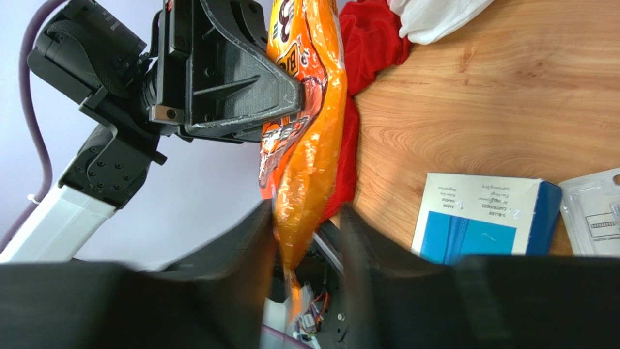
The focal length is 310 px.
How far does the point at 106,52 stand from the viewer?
0.754 feet

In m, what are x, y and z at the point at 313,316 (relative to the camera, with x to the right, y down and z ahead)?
(0.012, 0.219, 0.478)

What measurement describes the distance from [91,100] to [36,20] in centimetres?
6.0

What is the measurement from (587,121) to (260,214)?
0.286 meters

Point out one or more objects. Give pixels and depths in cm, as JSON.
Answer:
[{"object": "orange snack packet", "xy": [306, 123], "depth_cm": 12.9}]

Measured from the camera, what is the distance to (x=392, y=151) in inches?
17.72

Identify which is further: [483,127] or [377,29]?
[377,29]

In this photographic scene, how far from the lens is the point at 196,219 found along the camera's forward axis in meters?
0.723

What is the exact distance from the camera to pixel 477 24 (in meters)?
0.378

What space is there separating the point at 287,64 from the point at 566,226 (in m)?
0.248

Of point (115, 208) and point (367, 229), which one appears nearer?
point (367, 229)

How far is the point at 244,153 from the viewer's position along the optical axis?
0.712 m

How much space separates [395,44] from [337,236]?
0.314 m

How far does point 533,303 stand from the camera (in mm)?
31

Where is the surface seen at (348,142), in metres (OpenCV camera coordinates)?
(0.071, -0.051, 0.523)

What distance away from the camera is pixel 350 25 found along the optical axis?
0.572 metres

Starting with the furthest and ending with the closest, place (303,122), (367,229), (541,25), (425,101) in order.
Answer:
(425,101)
(541,25)
(303,122)
(367,229)

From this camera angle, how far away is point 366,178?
0.485m
